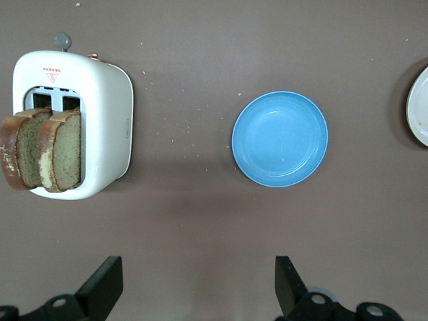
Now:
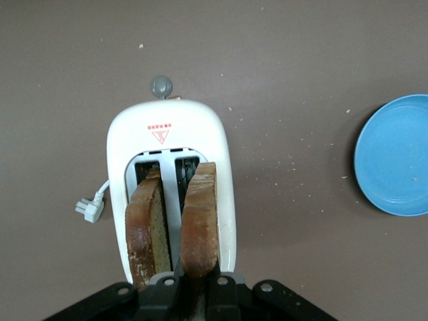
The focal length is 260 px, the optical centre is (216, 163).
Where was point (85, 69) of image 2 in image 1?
[28, 13]
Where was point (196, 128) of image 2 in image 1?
[79, 76]
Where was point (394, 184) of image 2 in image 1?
[265, 160]
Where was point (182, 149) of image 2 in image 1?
[68, 90]
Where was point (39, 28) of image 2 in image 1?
out of view
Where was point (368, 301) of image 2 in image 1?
[231, 247]
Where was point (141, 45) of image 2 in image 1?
[78, 4]
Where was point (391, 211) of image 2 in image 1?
[256, 180]
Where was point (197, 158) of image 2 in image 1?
[79, 99]
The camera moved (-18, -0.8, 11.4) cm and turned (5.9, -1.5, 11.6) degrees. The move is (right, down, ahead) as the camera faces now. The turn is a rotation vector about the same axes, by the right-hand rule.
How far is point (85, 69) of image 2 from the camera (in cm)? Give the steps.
Same point in image 1: (28, 13)
Lens distortion: small
Corrected for the turn = (28, 13) rotated by (-5.9, 1.5, -11.6) degrees = (24, 86)
Shift in x = 24 - 85 = -61 px
Pixels from centre = 24 - 216 = -192 px
Depth = (focal length * move right - pixels from centre * move ahead) / shift = (260 * (-18) - (-192) * 11.4) / (-61) = (-4680 - (-2188.8)) / (-61) = -2491.2 / (-61) = 40.8 cm
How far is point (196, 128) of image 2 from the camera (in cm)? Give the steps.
Same point in image 1: (79, 76)
Lens distortion: small
Corrected for the turn = (79, 76) rotated by (-5.9, 1.5, -11.6) degrees = (79, 133)
Shift in x = 79 - 196 = -117 px
Pixels from centre = 79 - 216 = -137 px
Depth = (focal length * move right - pixels from centre * move ahead) / shift = (260 * (-18) - (-137) * 11.4) / (-117) = (-4680 - (-1561.8)) / (-117) = -3118.2 / (-117) = 26.7 cm
